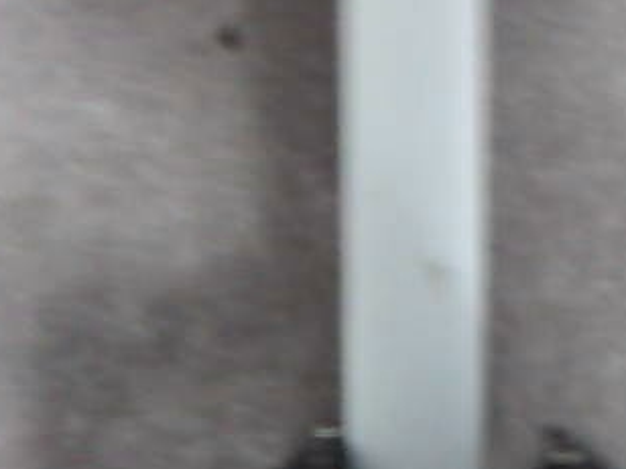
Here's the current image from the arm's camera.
[request] is the handle located at <411, 193> closer than 0.08 metres to the camera
[reply] No
[request] what is distance of point <248, 94> to the camera
[reply] The image puts point <248, 94> at a depth of 0.142 metres.
[request] Point <259, 183> — depth?
[reply] In this image, the depth of point <259, 183> is roughly 0.140 metres.
[request] does the camera sit more than 0.084 metres from point <122, 128>
[reply] Yes
[request] Going by depth from the camera, is point <35, 1> the nearer one relative to point <419, 216>?
[reply] No
[request] How far into the scene is point <517, 461>, counting from the camera?
[reply] Along the camera's viewing axis, point <517, 461> is 0.135 metres out.
[request] Can you tell how far point <372, 181> is from the camera?
[reply] Looking through the camera, point <372, 181> is about 0.123 metres away.
